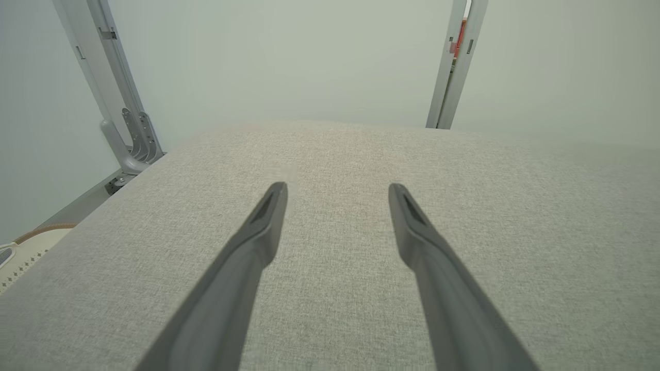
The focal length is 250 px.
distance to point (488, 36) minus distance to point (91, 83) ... -0.104 metres
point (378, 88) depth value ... 0.736 metres
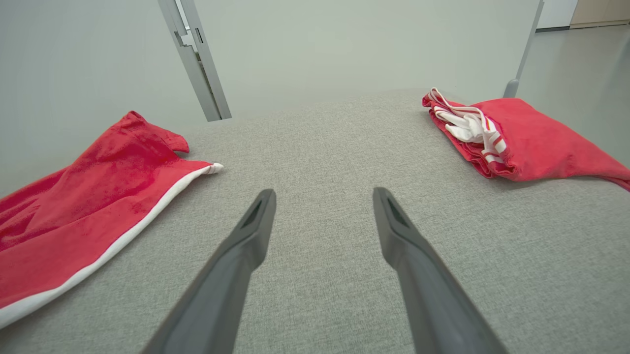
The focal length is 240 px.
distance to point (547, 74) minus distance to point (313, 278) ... 1.704 metres
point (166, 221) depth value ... 0.235 metres
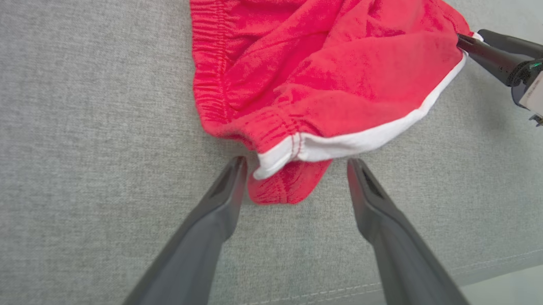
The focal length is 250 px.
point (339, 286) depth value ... 0.154 metres
